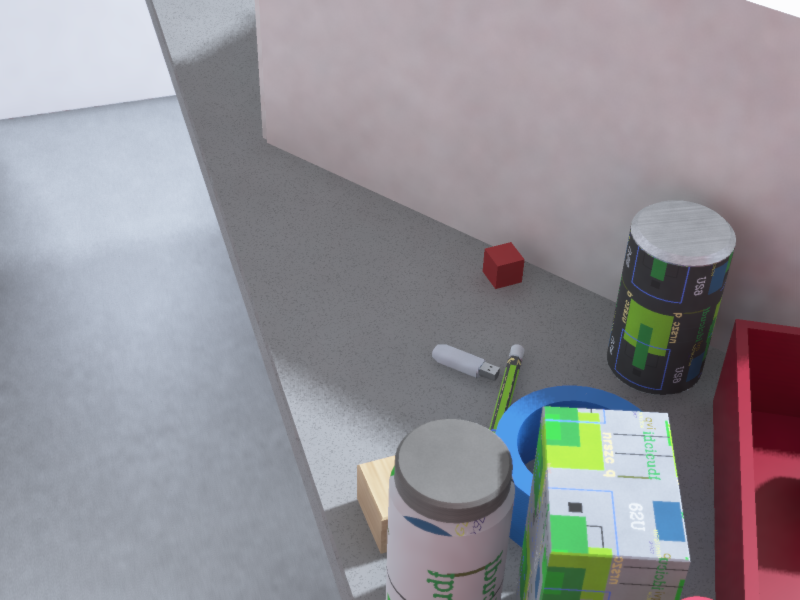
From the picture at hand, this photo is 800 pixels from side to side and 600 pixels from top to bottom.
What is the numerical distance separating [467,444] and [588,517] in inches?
3.37

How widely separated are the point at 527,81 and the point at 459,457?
331 mm

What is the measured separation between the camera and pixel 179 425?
1.824m

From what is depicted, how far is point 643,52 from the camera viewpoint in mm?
774

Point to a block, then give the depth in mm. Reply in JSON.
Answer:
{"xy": [503, 265], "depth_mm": 898}

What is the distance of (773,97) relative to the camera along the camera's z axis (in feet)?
2.413

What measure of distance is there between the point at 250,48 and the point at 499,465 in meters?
0.676

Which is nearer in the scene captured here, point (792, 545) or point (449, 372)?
point (792, 545)

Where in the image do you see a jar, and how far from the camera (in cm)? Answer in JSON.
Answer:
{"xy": [449, 513], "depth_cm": 59.1}

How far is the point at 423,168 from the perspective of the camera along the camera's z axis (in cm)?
95.0

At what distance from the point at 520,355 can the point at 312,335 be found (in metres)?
0.148

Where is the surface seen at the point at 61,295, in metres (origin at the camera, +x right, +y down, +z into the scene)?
(-0.565, -0.008, 2.038)

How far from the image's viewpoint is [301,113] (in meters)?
1.002

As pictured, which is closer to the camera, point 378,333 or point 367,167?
point 378,333

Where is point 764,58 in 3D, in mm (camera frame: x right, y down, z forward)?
(216, -143, 725)

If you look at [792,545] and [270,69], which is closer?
[792,545]

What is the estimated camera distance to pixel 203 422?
1830 millimetres

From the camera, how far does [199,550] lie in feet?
5.424

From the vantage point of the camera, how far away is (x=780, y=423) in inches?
31.89
